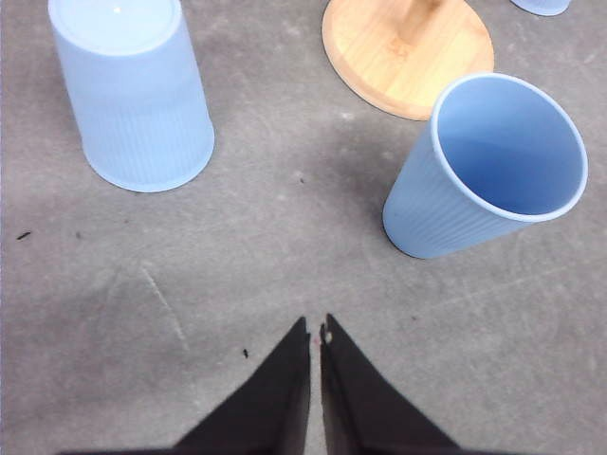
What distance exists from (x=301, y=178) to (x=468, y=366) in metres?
0.168

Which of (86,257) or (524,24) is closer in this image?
(86,257)

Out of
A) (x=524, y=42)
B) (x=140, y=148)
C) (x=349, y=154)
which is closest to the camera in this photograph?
(x=140, y=148)

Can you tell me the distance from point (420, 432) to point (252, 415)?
0.029m

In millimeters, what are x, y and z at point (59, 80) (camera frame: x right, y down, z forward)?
(-177, -102, 299)

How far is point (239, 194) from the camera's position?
11.57 inches

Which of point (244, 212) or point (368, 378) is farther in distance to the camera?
point (244, 212)

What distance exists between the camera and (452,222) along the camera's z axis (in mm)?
226

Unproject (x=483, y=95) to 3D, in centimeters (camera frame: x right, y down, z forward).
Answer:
(9.2, -7.2, 23.7)

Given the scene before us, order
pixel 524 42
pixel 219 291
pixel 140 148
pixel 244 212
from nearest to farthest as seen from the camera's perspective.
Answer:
pixel 140 148 → pixel 219 291 → pixel 244 212 → pixel 524 42

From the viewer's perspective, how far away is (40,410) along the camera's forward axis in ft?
0.737

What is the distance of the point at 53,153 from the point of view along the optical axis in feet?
0.915

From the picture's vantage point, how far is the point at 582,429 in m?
0.279

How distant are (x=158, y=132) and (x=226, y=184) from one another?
0.068 m

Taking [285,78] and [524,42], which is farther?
[524,42]

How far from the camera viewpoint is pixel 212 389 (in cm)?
24.5

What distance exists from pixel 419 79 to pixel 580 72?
17.9 cm

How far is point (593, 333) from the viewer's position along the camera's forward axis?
0.307 metres

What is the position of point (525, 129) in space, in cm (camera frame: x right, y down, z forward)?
(12.0, -5.6, 24.7)

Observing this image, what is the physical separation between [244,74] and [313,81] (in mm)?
54

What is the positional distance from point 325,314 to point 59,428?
0.156 meters

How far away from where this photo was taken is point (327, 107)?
0.336 meters

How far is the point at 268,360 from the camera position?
0.096 metres
